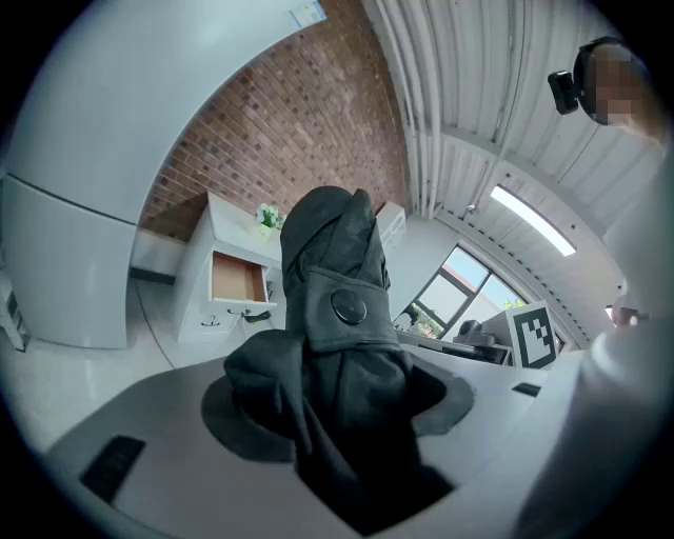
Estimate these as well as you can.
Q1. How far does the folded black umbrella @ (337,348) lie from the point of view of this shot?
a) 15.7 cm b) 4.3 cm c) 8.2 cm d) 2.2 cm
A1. c)

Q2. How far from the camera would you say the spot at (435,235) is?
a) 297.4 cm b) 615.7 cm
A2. a)

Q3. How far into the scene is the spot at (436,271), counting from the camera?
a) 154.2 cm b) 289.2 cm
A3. b)

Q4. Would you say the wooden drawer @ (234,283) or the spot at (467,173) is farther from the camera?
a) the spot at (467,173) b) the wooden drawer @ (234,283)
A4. a)

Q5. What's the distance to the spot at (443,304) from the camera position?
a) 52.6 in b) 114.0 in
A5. b)

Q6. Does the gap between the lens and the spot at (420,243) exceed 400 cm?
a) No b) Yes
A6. a)

